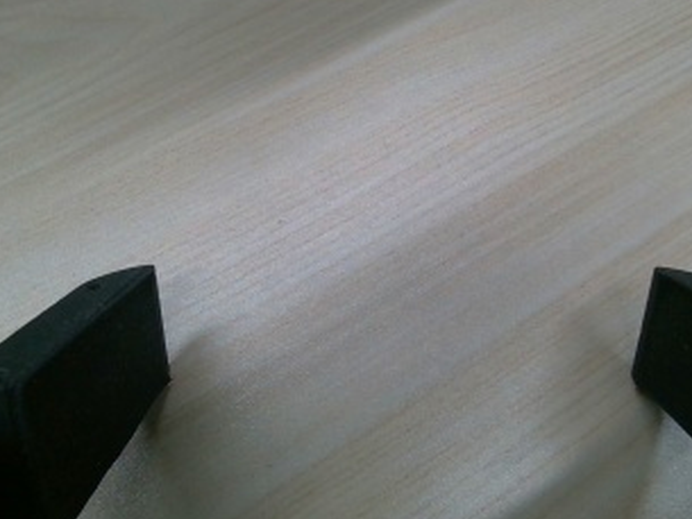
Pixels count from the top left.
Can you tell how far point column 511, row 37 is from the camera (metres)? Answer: It's about 0.148 metres away.
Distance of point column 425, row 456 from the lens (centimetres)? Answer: Looks like 9.4 centimetres.
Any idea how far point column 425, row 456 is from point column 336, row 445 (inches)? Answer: 0.7 inches or so.
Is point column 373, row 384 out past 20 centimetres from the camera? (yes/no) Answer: No
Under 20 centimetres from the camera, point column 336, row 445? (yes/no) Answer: Yes
